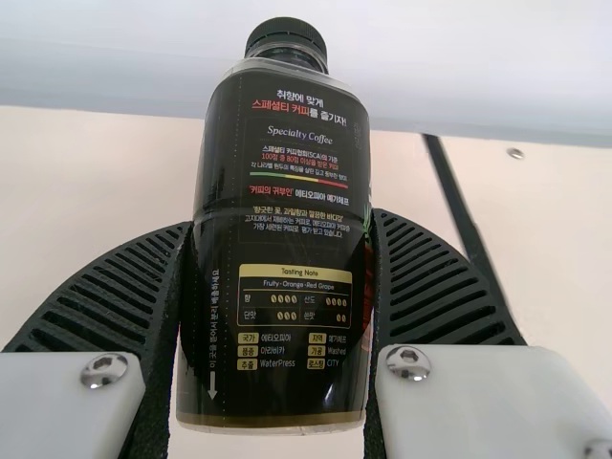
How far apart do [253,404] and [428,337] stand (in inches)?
1.73

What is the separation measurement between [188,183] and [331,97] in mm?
216

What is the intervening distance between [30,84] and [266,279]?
400 mm

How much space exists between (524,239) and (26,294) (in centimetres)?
36.8

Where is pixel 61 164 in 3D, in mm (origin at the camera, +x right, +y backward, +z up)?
(-198, -300, 52)

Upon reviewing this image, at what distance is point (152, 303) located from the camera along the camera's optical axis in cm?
8.6

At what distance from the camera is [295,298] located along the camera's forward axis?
0.312ft

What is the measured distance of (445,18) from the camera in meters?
0.342

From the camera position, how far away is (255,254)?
0.096 metres

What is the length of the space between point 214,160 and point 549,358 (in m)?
0.091

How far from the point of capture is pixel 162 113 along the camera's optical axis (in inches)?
15.37

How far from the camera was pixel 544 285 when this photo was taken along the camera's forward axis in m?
0.285

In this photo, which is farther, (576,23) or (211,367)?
(576,23)

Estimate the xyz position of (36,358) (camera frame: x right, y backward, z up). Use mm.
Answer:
(-47, -64, -22)

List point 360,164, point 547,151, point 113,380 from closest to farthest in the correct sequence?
point 113,380 → point 360,164 → point 547,151

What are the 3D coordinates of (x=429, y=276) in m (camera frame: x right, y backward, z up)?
(0.030, -0.091, -0.012)

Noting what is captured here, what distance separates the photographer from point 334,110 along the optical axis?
113 mm

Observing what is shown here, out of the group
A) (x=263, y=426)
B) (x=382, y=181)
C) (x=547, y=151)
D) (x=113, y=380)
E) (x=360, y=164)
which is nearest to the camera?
(x=113, y=380)

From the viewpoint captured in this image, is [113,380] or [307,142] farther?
[307,142]

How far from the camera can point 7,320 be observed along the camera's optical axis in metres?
0.225

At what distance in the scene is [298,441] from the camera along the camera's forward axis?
0.207 metres

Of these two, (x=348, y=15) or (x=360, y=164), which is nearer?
(x=360, y=164)

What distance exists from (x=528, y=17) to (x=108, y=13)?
1.237 feet
